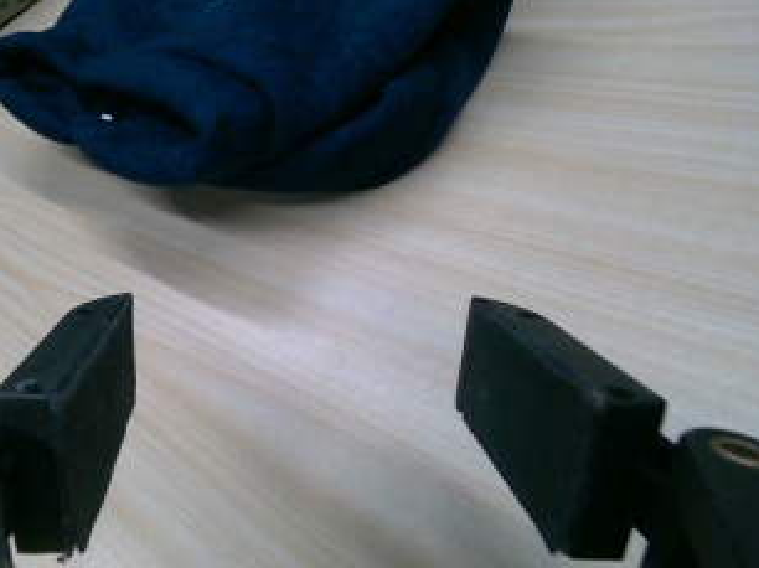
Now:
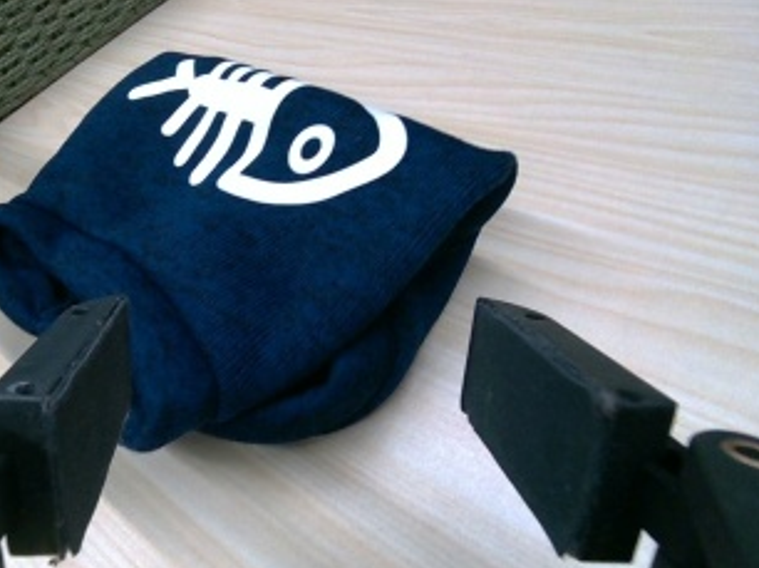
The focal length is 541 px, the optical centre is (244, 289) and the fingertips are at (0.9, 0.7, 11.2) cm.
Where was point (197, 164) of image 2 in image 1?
out of view
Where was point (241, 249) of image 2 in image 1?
[278, 6]
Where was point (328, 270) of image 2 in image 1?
[371, 5]
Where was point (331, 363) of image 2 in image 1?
[383, 86]
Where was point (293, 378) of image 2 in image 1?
[347, 99]
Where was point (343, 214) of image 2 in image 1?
out of view
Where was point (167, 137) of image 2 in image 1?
out of view
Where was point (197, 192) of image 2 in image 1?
[220, 1]
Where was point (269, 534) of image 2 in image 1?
[332, 273]
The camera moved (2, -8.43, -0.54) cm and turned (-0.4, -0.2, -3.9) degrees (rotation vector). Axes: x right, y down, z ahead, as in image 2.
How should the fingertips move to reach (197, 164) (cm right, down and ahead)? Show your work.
Same point in image 1: out of view, so can't triangulate
Estimated depth ≈ 24.5 cm
Right of the camera = (x − centre x) × depth / focal length = (197 − 244) × 24.5 / 541 = -2.1 cm
Down from the camera = (y − centre y) × depth / focal length = (164 − 289) × 24.5 / 541 = -5.7 cm
Offset = (right, down, depth) − fingertips = (-2.1, -5.7, 24.5) − (0.9, 0.7, 11.2) = (-3.0, -6.4, 13.3) cm
Between the fingers? no
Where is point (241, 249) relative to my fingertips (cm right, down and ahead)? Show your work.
Same point in image 1: (278, 6)
Lens distortion: small
Without the rotation = (278, 6) rotated by (0.4, 0.2, 3.9) degrees = (299, 4)
Parallax in y = 4 − 249 = -245 px
Pixels from centre = 4 − 289 = -285 px
Depth = (focal length × move down − pixels from centre × move ahead) / parallax = (541 × (-8.43) − (-285) × (-0.54)) / (-245) = (-4560.63 − 153.9) / (-245) = -4714.53 / (-245) = 19.2 cm
Right of the camera = (x − centre x) × depth / focal length = (241 − 244) × 19.2 / 541 = -0.1 cm
Down from the camera = (y − centre y) × depth / focal length = (249 − 289) × 19.2 / 541 = -1.4 cm
Offset = (right, down, depth) − fingertips = (-0.1, -1.4, 19.2) − (0.9, 0.7, 11.2) = (-1.0, -2.1, 8.0) cm
Between the fingers? no
